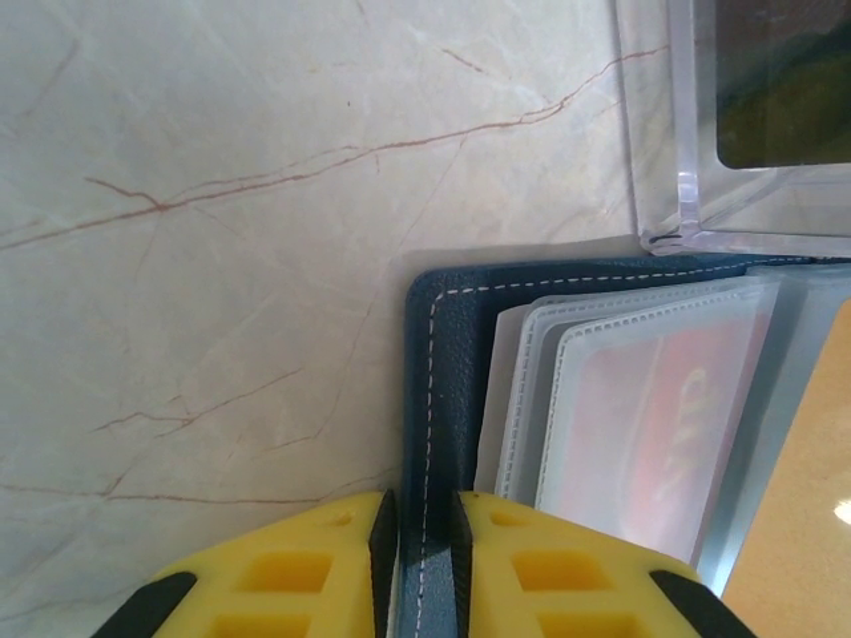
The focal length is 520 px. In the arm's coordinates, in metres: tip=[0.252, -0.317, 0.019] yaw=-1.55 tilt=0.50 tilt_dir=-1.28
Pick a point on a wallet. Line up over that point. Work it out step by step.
Wallet: at (454, 306)
Where the gripper would land: (422, 518)
Offset right in the picture ≈ 0.005 m
Offset up in the picture ≈ 0.039 m
Picture right, in the arm's axes = (cos(yaw), sin(yaw)) = (cos(-1.55), sin(-1.55)) = (0.021, -1.000)
Picture up, in the arm's axes = (-sin(yaw), cos(yaw)) = (1.000, 0.021)
Move = offset right × picture right + offset up × picture up = 0.005 × (0.021, -1.000) + 0.039 × (1.000, 0.021) = (0.039, -0.004) m
Target = tip + move = (0.252, -0.317) + (0.039, -0.004) = (0.291, -0.321) m
Length of the move = √(0.039² + (-0.004)²) = 0.039 m
Lined up before moving (within 0.02 m)? 0.039 ≥ 0.02, so no
